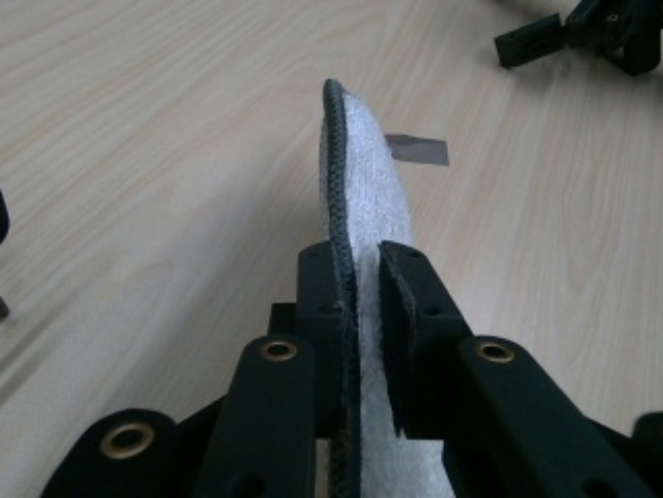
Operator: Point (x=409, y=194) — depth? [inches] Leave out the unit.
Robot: 9.1
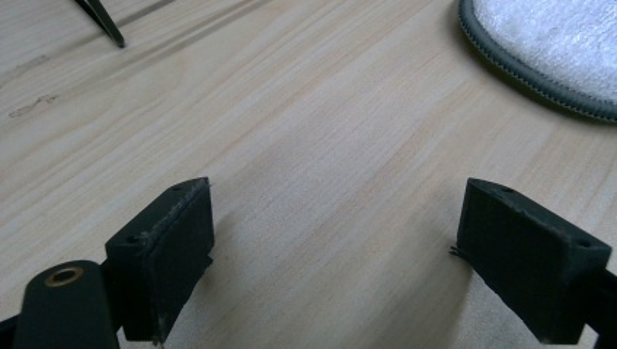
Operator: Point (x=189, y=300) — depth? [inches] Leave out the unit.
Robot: 3.8
